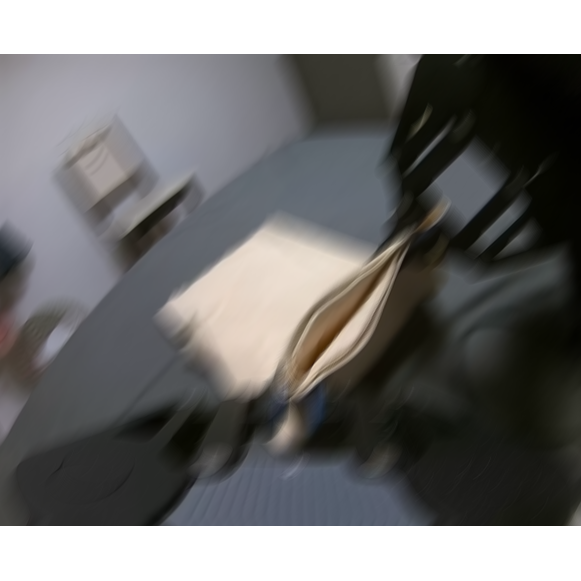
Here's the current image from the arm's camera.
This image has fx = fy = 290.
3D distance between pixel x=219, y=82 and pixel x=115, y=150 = 0.973 metres
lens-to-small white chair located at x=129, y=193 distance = 1.396 metres
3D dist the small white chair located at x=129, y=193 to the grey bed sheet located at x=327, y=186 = 1.331 metres
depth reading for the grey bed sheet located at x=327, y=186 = 0.573 metres
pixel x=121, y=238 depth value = 1.197 metres
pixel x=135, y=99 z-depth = 1.262 metres
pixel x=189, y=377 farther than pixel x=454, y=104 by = 0.211 metres
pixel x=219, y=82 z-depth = 1.674 metres
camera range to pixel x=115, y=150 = 1.238 metres
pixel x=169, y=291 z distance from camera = 0.477 metres
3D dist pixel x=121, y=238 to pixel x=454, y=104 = 1.411 metres
